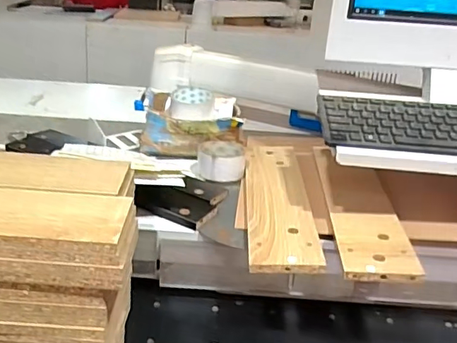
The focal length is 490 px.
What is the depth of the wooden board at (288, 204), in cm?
75.1
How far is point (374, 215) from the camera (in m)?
0.723
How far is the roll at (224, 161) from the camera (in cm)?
84.4
